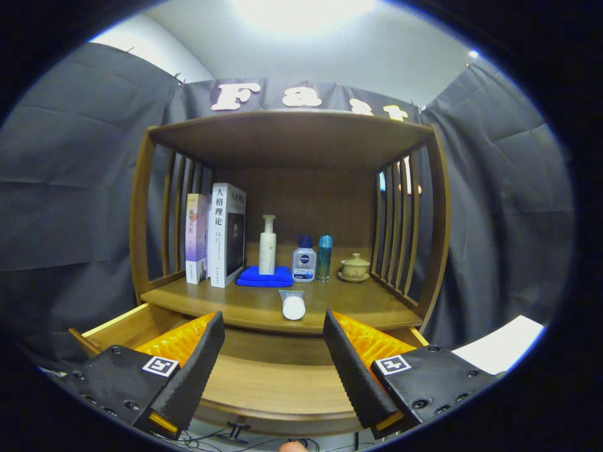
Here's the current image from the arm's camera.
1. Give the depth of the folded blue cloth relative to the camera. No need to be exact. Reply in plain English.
Relative to the camera, the folded blue cloth sits at a depth of 0.46 metres.
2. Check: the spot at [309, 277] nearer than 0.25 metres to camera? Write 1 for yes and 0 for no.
0
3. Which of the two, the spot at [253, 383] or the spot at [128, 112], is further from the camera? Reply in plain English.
In this photo, of the spot at [253, 383] and the spot at [128, 112], the more distant one is the spot at [128, 112].
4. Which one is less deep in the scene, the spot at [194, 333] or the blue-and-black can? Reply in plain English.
I can't see the blue-and-black can here.
